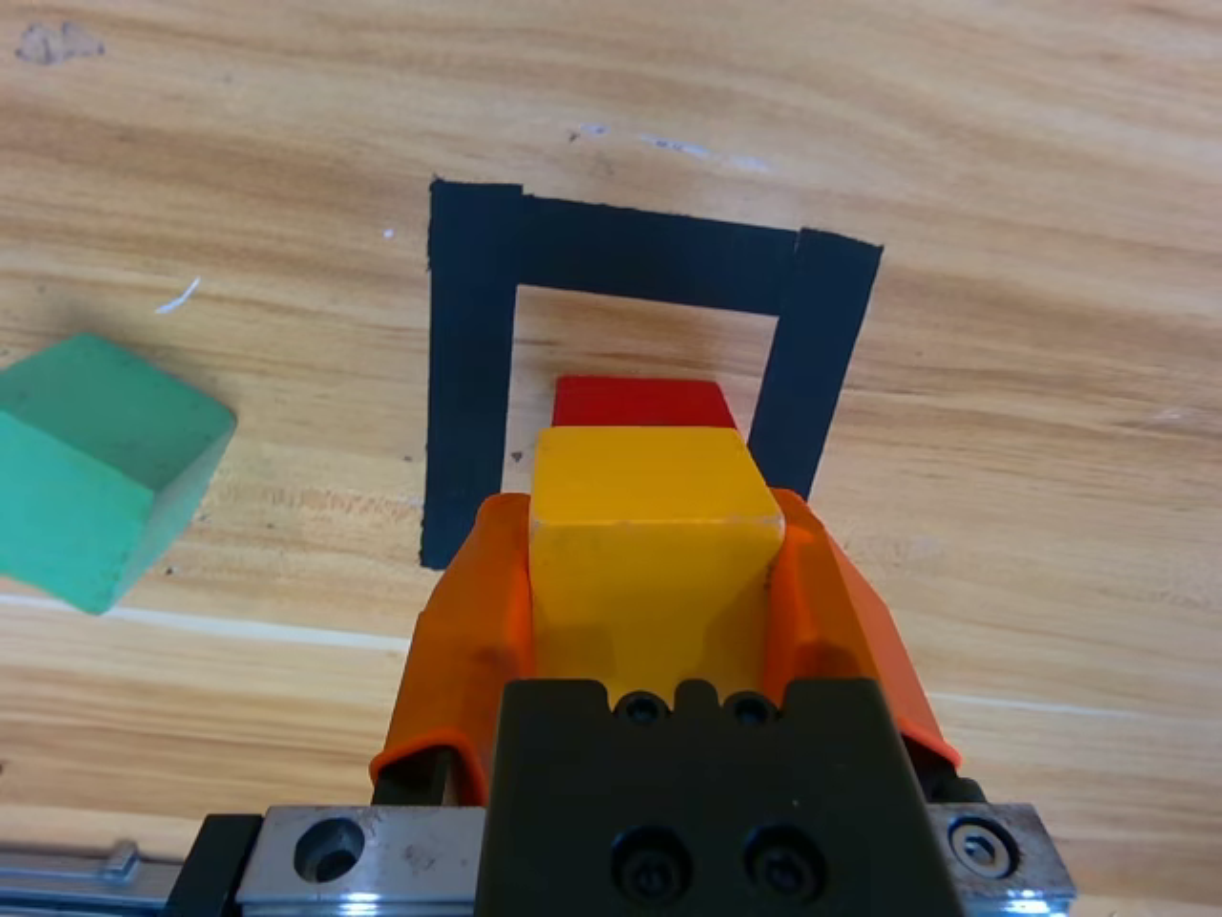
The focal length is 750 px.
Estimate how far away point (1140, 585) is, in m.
0.216
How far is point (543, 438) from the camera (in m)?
0.142
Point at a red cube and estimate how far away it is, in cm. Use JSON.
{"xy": [644, 402], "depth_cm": 17.1}
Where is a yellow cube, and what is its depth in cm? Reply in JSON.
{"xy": [653, 545], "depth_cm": 12.0}
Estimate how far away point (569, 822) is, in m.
0.067
